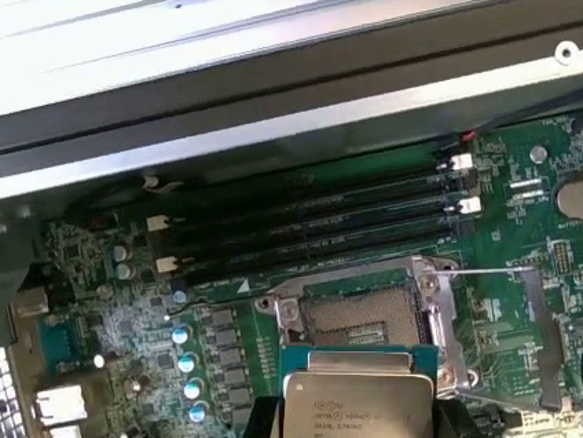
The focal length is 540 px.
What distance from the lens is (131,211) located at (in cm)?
28.4

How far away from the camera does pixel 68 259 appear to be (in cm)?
28.8

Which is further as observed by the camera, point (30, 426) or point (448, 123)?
point (30, 426)

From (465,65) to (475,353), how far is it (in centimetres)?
18.5

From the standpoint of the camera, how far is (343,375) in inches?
5.42

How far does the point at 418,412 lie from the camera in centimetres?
13.4

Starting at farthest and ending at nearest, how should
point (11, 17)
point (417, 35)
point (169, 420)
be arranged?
point (11, 17), point (169, 420), point (417, 35)

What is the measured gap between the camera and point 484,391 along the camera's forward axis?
26.2cm

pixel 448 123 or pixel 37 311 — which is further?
pixel 37 311

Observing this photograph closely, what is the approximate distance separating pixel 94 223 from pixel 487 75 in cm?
22.0

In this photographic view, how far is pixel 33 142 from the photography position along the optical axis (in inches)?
5.07

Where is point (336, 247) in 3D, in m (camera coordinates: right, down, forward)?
(0.022, 0.014, 0.269)

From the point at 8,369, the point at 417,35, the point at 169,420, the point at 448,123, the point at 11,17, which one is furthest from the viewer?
the point at 11,17

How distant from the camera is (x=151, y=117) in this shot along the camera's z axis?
0.414 ft

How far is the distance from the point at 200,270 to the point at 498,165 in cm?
15.7

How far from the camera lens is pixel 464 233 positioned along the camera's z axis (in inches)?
9.58

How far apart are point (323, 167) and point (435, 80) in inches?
6.07

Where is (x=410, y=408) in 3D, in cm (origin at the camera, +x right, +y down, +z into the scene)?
(3.0, 4.8, 13.4)

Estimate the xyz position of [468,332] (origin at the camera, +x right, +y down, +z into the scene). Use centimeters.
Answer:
(8.9, 5.7, 26.4)

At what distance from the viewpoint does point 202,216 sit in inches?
10.96

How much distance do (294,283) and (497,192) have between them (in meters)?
0.11

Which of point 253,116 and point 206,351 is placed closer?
point 253,116

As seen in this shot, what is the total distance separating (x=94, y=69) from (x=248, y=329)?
165 mm
